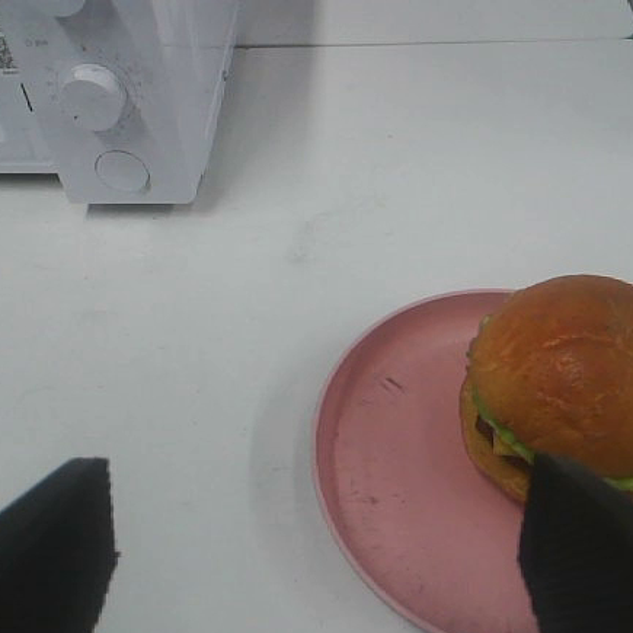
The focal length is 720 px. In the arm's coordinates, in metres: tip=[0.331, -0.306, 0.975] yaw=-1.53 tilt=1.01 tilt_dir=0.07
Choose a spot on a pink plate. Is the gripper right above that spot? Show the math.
Pink plate: pixel (403, 482)
Spot straight below the gripper: below the picture
Offset right in the picture ≈ 0.042 m
Offset up in the picture ≈ 0.114 m
Picture right, in the arm's axes = (cos(yaw), sin(yaw)) = (cos(-1.53), sin(-1.53)) = (0.041, -0.999)
Picture up, in the arm's axes = (-sin(yaw), cos(yaw)) = (0.999, 0.041)
Move = offset right × picture right + offset up × picture up = 0.042 × (0.041, -0.999) + 0.114 × (0.999, 0.041) = (0.116, -0.037) m
Target = tip + move = (0.331, -0.306) + (0.116, -0.037) = (0.447, -0.343) m
Distance to move = √(0.116² + (-0.037)²) = 0.122 m
Lined up (within 0.02 m)? 0.122 ≥ 0.02, so no
